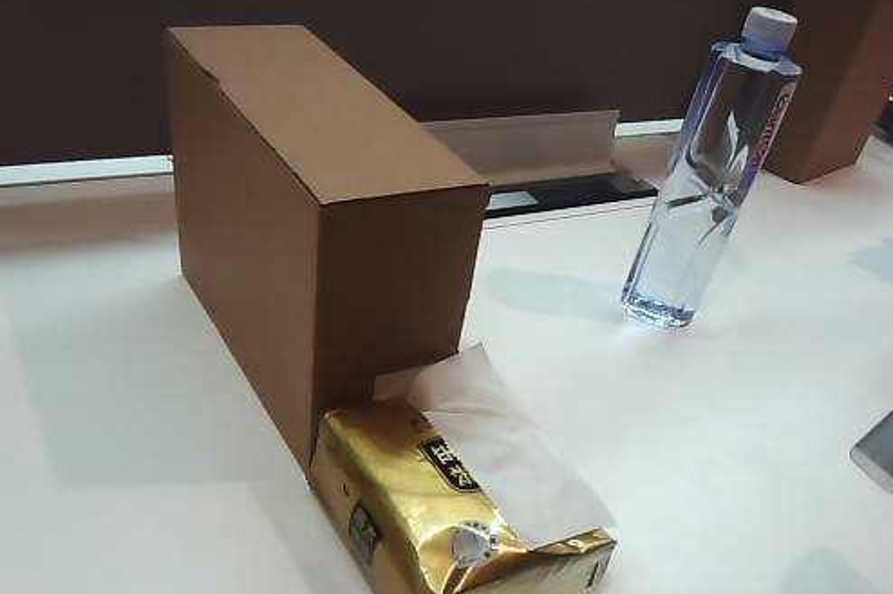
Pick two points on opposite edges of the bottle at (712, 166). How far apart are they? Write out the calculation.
Actual size ≈ 5.9 cm
Opposite edges: (674, 152), (751, 181)
Apparent size = √((751 − 674)² + (181 − 152)²) = 82 px
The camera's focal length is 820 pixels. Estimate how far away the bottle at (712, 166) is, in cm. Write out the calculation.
Distance from the camera = focal length × actual size ÷ apparent size = 820 × 5.9 ÷ 82 = 59.0 cm
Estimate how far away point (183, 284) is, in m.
0.60
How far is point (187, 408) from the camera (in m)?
0.50
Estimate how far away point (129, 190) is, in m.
0.69
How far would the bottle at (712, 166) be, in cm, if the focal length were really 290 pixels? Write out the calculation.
Distance from the camera = focal length × actual size ÷ apparent size = 290 × 5.9 ÷ 82 = 20.9 cm
